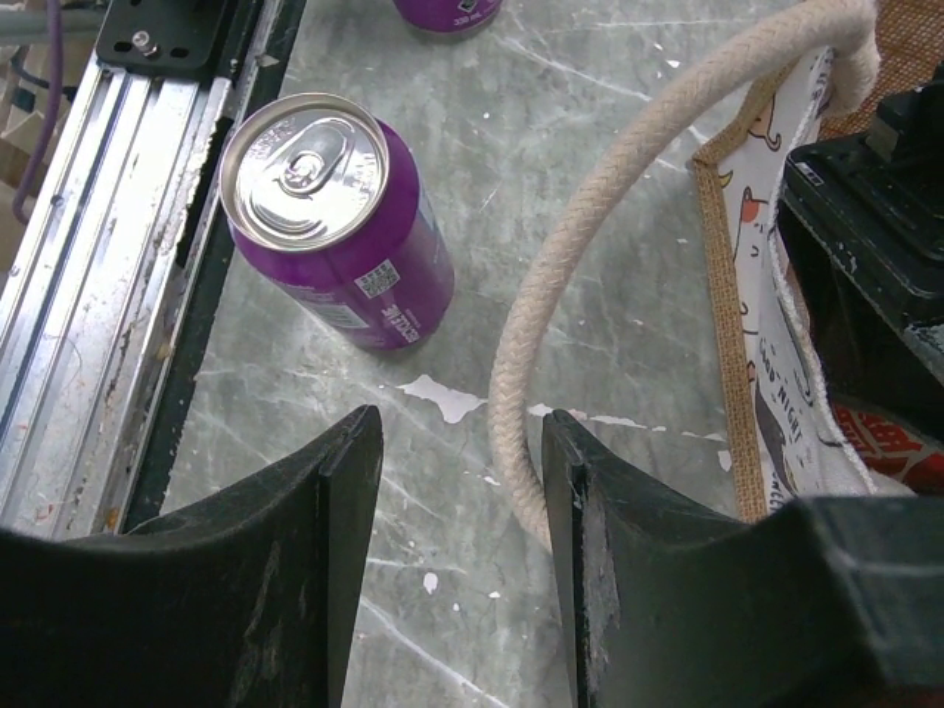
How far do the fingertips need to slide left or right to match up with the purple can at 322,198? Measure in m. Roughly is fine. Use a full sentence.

Laterally, the purple can at 322,198 lies away from the gripper tips by 0.05 m to the left.

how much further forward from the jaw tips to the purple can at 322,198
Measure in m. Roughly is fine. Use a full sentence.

The fingertips would draw level with the purple can at 322,198 after a forward move of 0.06 m.

